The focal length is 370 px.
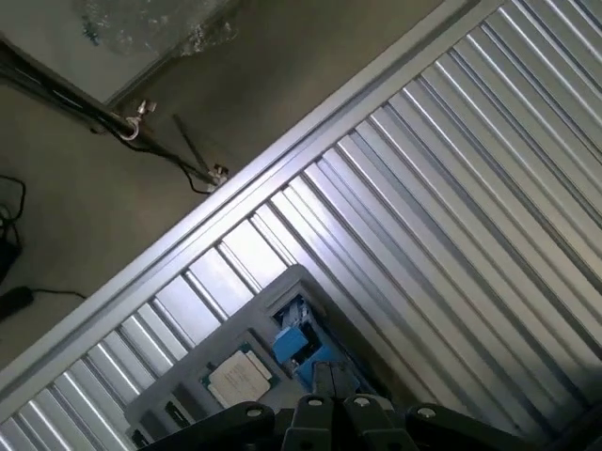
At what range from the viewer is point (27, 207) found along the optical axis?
118.0 centimetres

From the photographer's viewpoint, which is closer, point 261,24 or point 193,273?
point 193,273

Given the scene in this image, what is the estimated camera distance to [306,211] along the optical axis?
338mm

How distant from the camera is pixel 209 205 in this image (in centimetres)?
33.9

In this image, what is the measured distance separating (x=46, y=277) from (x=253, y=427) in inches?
52.59

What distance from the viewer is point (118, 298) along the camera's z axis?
336mm

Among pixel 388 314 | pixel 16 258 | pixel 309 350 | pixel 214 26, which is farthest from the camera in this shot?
pixel 16 258

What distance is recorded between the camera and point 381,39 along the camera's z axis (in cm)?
120.4

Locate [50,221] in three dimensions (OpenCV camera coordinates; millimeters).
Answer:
(-803, -28, 1177)

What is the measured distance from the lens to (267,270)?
0.335 m

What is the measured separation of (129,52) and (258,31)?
0.411 m

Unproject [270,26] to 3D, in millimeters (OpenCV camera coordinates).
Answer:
(-99, -671, 1214)

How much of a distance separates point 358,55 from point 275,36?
0.283 meters

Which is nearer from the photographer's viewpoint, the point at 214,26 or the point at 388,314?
the point at 388,314

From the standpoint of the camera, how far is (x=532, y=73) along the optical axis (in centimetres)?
34.3

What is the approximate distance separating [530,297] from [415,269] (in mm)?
107

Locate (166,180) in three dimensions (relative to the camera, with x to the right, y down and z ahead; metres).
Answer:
(-0.428, -0.158, 1.186)

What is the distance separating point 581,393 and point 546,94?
27.3 centimetres

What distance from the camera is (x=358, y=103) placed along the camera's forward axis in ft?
1.131

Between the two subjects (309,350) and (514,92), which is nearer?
(309,350)

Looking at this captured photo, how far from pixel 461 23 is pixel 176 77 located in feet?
3.507

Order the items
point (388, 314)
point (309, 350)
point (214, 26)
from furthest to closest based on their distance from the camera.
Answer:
1. point (214, 26)
2. point (388, 314)
3. point (309, 350)

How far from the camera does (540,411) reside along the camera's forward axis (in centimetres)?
32.5
